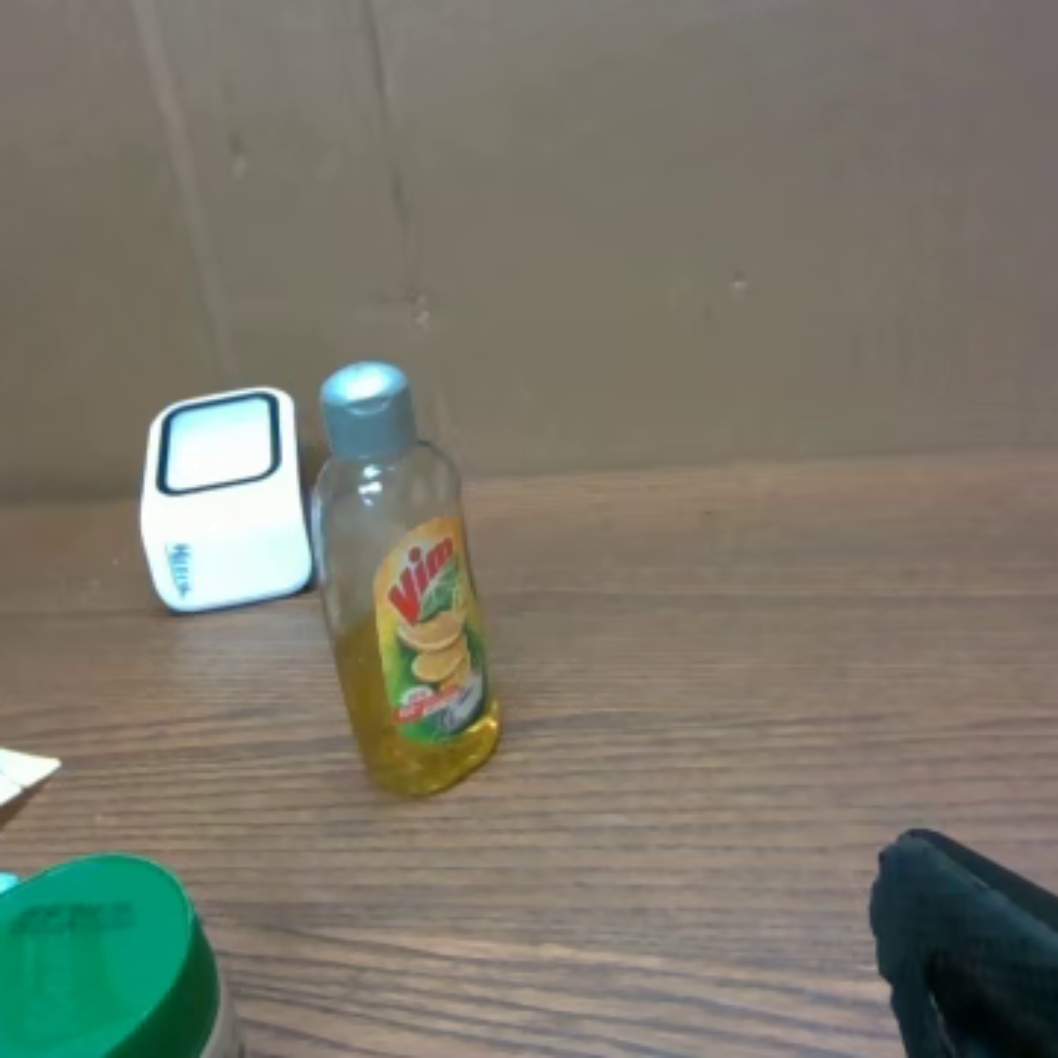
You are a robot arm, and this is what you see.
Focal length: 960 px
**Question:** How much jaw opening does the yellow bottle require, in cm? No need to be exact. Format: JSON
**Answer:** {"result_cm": 5}

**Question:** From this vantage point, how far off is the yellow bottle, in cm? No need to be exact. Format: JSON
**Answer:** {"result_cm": 33}

